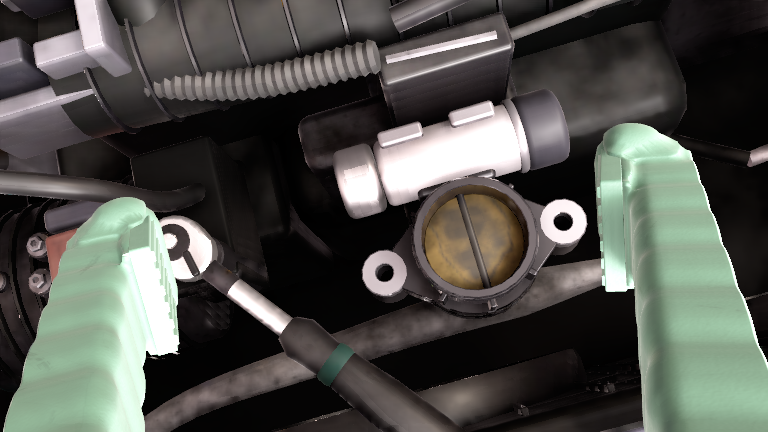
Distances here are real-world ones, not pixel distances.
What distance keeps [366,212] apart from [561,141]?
0.329ft

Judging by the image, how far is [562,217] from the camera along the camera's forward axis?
37.7cm

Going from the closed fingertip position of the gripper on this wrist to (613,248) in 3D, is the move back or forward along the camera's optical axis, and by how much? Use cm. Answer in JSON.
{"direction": "back", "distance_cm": 3.9}

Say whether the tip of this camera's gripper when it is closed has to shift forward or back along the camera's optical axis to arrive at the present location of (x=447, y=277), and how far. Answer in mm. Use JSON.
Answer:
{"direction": "forward", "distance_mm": 117}

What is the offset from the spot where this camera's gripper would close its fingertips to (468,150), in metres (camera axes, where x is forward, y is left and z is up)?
(0.114, -0.042, 0.033)

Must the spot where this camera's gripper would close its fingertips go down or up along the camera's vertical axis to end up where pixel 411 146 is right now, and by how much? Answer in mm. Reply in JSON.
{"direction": "up", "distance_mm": 35}

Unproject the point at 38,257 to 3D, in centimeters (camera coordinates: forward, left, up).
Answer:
(44.5, 21.2, -2.5)

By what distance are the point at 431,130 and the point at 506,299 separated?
0.092 m

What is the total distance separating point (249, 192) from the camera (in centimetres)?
51.3

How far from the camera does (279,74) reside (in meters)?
0.335

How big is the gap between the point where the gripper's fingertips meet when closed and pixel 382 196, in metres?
0.121

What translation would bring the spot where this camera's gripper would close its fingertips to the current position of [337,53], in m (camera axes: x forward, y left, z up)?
(0.095, 0.020, 0.075)

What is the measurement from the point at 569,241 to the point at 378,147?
107 mm

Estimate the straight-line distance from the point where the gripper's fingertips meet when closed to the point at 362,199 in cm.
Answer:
11.9

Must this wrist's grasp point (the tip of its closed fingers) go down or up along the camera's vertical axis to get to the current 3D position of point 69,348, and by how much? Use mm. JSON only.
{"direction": "down", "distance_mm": 25}

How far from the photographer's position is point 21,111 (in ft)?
1.129

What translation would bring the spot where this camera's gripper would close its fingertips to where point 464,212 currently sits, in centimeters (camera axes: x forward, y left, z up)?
(12.1, -4.1, 0.3)

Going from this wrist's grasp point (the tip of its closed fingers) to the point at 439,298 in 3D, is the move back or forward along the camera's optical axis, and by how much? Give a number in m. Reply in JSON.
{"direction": "forward", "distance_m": 0.111}

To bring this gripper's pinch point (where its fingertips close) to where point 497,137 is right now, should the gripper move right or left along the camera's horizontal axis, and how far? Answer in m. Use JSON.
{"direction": "right", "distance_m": 0.056}

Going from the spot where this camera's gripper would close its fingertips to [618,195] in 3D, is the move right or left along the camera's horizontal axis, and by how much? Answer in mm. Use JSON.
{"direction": "right", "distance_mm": 62}
